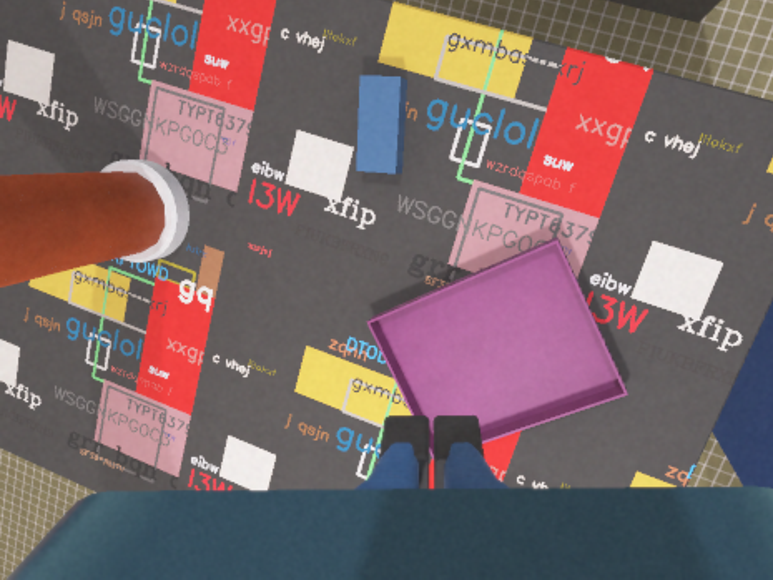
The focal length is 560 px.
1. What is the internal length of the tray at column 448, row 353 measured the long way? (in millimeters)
About 161 millimetres.
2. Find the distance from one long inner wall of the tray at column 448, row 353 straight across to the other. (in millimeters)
About 124 millimetres.
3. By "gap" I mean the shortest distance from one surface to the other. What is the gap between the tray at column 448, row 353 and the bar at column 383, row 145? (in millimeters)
About 96 millimetres.
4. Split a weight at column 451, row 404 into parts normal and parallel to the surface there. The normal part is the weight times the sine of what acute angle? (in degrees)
About 90°.
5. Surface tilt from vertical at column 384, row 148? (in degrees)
About 90°.
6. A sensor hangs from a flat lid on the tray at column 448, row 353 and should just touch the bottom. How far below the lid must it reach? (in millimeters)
About 17 millimetres.
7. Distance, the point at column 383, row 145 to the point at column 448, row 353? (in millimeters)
About 176 millimetres.
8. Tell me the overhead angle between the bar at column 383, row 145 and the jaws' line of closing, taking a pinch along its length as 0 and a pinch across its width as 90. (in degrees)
About 86°.
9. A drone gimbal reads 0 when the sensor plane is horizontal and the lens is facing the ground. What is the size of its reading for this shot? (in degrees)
About 22°.
